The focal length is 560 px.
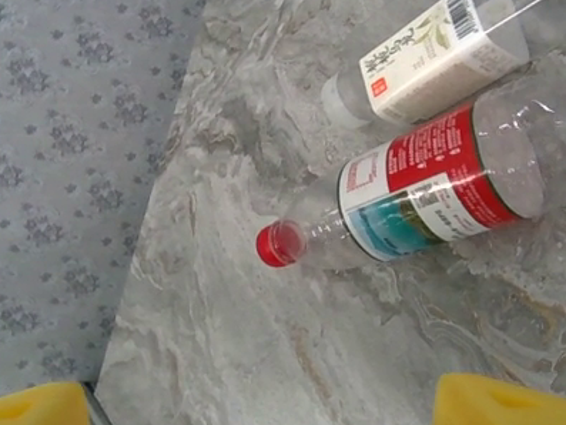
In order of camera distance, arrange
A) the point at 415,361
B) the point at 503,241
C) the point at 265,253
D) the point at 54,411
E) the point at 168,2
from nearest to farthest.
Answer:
the point at 54,411 → the point at 503,241 → the point at 415,361 → the point at 265,253 → the point at 168,2

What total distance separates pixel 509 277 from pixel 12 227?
558mm

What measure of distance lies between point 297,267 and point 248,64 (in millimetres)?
226

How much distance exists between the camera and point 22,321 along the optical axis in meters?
0.674

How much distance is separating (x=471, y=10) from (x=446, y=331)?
0.176m

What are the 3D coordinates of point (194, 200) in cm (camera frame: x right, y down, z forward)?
(-9.4, -1.3, 58.5)

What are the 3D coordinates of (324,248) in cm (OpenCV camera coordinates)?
(2.6, 2.3, 35.2)

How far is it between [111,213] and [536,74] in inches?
21.47

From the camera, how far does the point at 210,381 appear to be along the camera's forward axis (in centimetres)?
49.8

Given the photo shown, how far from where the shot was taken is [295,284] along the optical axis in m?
0.433

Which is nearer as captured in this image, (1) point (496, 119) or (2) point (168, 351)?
(1) point (496, 119)

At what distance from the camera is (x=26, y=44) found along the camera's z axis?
61.1 centimetres

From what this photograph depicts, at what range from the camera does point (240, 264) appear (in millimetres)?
497

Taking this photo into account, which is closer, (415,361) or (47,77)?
(415,361)

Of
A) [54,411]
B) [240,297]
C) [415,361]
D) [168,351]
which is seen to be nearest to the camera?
[54,411]

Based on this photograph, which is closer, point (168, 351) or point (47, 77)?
point (168, 351)

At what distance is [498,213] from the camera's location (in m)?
0.271

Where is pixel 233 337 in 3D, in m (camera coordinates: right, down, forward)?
(-0.044, 0.108, 0.484)

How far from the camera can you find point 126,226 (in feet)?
2.385

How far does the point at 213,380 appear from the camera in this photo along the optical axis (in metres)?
0.494

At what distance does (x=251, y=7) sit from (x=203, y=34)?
0.316 ft

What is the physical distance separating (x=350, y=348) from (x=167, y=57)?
0.483 metres

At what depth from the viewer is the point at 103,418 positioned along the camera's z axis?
0.649m
